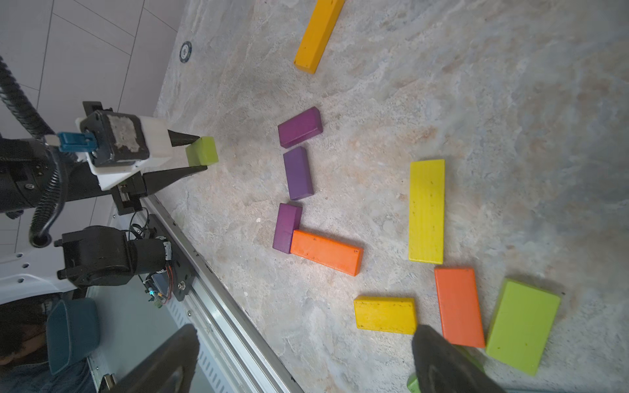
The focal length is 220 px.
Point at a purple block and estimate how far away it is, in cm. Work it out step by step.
Pixel: (302, 127)
Edge pixels: (279, 137), (320, 118)
Size in pixels = √((320 - 279)² + (137 - 118)²) = 45 px
Actual size ≈ 6.4 cm
Depth = focal length · actual size / size in pixels = 220 · 6.4 / 45 = 31.3 cm
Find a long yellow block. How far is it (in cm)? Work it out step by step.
Pixel: (383, 314)
Edge pixels: (355, 313), (415, 316)
Size in pixels = √((415 - 355)² + (316 - 313)²) = 60 px
Actual size ≈ 6.0 cm
Depth = focal length · actual size / size in pixels = 220 · 6.0 / 60 = 22.0 cm
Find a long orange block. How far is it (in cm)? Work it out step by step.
Pixel: (337, 255)
Edge pixels: (291, 242), (360, 263)
Size in pixels = √((360 - 291)² + (263 - 242)²) = 72 px
Actual size ≈ 9.1 cm
Depth = focal length · actual size / size in pixels = 220 · 9.1 / 72 = 27.8 cm
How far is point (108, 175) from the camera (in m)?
0.22
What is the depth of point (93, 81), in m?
0.50
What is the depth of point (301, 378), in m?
0.29
